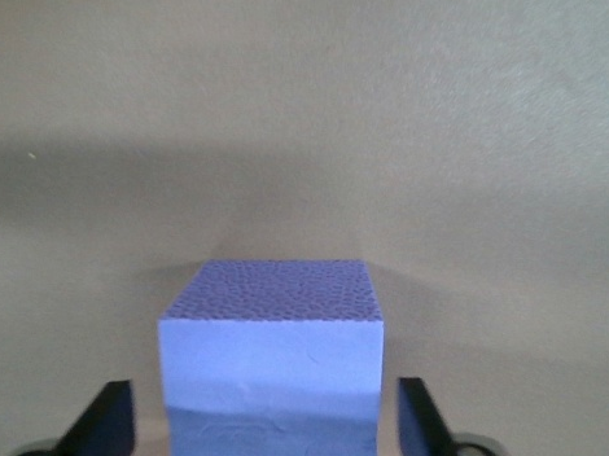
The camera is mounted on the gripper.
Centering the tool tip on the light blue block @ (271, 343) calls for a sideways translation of 4 mm to the right.
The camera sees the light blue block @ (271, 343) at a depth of 127 mm.
